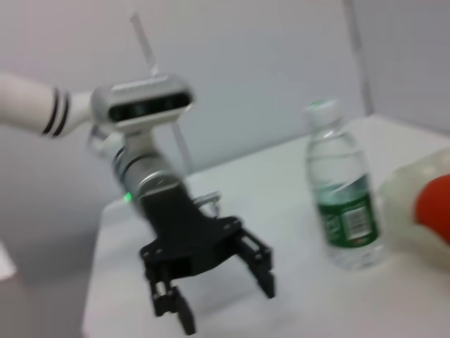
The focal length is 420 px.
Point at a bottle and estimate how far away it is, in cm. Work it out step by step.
Pixel: (338, 175)
Endpoints: (321, 101), (358, 268)
Span in pixels = sqrt((358 - 321)^2 + (268 - 101)^2) = 171 px
Physical span: about 17.8 cm
Depth = focal length * physical span / span in pixels = 420 * 17.8 / 171 = 43.7 cm
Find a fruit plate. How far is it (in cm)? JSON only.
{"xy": [399, 191], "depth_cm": 48.2}
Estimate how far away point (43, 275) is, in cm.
90.1
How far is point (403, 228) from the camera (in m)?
0.41
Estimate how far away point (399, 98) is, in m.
0.80
